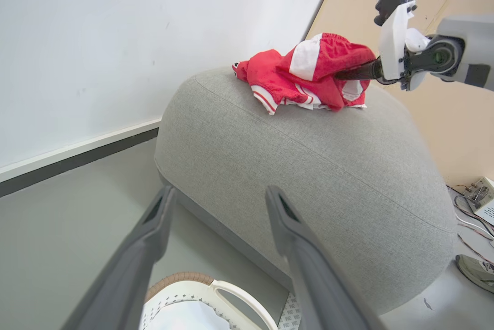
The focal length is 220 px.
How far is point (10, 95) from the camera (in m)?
0.377
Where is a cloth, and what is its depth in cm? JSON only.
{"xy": [290, 79], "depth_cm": 36.0}
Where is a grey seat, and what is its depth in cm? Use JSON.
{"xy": [345, 158], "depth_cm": 33.9}
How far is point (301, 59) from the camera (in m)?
0.347
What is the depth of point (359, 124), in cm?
40.1
